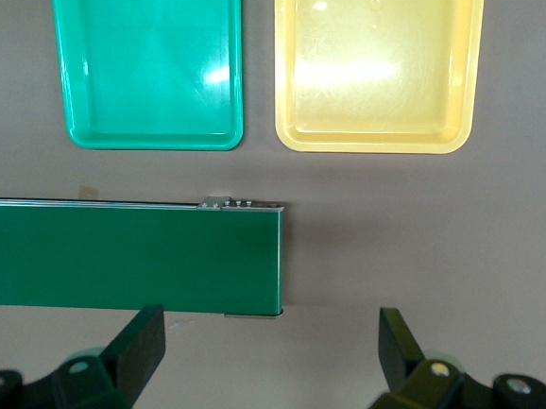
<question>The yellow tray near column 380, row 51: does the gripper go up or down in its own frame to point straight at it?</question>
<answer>Up.</answer>
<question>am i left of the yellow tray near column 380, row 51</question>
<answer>Yes.</answer>
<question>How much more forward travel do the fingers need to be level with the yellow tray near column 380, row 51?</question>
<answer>0.361 m.</answer>
